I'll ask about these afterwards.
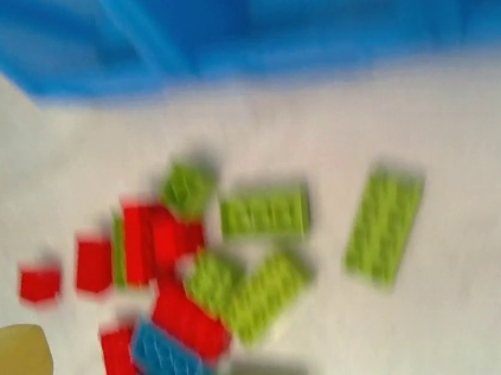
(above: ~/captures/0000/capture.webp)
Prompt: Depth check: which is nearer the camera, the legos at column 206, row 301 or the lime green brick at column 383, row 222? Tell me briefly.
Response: Should be the lime green brick.

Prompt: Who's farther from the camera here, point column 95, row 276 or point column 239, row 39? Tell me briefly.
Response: It's point column 95, row 276.

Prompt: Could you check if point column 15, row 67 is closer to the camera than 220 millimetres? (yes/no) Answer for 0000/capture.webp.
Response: No.

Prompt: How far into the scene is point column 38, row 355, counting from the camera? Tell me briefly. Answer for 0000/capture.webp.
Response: It's 94 millimetres away.

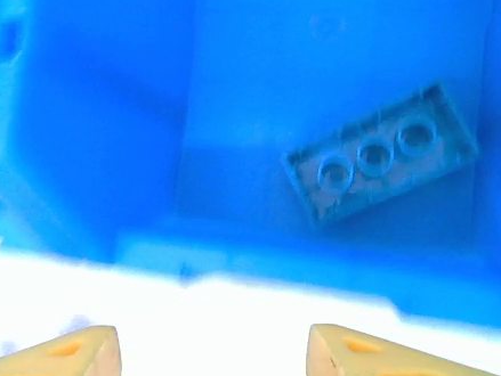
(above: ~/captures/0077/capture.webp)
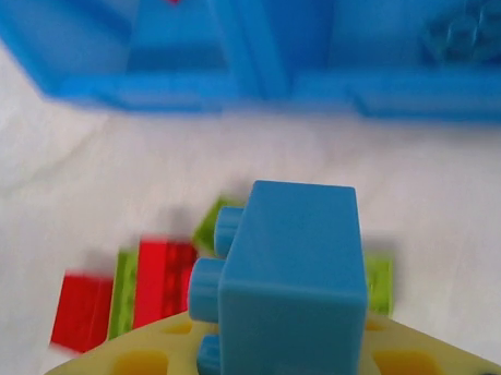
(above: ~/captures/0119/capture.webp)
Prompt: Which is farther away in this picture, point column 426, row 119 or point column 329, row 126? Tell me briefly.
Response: I'd go with point column 329, row 126.

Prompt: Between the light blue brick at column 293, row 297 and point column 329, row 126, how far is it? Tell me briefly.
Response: I'd say 205 millimetres.

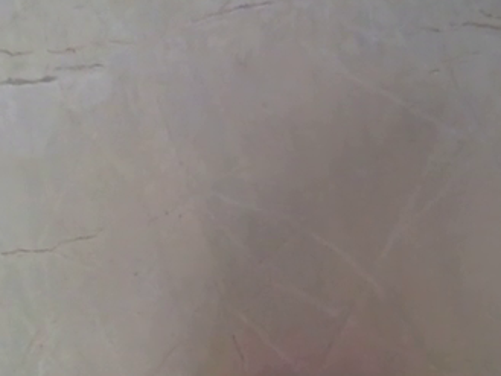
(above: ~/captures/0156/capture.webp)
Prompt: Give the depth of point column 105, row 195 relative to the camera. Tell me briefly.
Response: Looks like 97 millimetres.

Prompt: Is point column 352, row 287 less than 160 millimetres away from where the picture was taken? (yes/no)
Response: Yes.

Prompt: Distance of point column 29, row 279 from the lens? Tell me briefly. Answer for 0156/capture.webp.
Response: It's about 101 millimetres away.

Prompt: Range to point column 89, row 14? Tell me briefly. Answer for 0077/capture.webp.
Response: I'd estimate 140 millimetres.

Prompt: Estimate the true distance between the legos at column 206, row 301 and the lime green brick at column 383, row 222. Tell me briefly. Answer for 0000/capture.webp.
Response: Roughly 132 millimetres.

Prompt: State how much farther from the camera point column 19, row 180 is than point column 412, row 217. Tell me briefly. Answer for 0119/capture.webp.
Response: 122 millimetres more distance.

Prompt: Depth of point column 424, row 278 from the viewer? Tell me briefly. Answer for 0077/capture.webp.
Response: Point column 424, row 278 sits about 139 millimetres away.

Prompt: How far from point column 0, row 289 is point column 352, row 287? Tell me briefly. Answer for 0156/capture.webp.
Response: 58 millimetres or so.

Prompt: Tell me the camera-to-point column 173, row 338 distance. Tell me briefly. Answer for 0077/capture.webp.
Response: 211 millimetres from the camera.

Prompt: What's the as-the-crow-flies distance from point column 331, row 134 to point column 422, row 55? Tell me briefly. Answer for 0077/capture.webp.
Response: The distance is about 53 millimetres.

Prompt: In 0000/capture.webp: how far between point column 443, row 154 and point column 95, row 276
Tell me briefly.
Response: approx 280 millimetres

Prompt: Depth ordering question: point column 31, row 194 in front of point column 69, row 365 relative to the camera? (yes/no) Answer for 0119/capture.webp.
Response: No.

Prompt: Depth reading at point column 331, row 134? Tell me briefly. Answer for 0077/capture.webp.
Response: Maybe 183 millimetres.

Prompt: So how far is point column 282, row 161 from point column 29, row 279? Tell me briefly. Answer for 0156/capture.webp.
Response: 46 millimetres

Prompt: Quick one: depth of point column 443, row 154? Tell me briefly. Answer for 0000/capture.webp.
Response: 257 millimetres.

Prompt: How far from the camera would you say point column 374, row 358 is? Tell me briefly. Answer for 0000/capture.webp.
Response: 280 millimetres, roughly.

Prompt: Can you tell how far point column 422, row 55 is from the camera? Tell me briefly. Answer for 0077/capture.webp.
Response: It's about 192 millimetres away.

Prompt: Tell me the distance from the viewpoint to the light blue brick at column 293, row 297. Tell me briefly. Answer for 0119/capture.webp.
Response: 56 millimetres.

